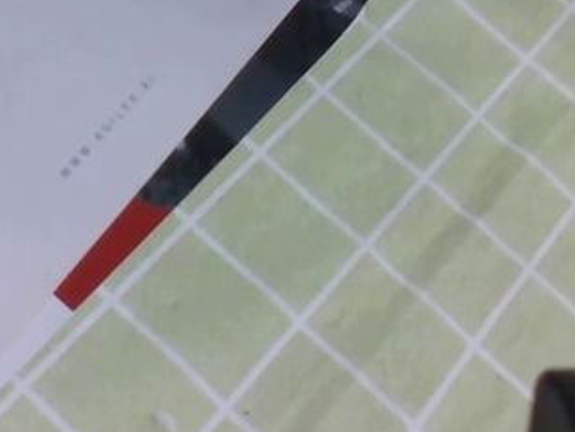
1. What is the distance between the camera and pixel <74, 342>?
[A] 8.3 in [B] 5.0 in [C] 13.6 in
C
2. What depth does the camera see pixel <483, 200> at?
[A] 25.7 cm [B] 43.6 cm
B
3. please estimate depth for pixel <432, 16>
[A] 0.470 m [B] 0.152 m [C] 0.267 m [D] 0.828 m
A
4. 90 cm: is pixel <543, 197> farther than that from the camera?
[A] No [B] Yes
A
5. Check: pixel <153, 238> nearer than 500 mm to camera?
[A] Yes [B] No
A
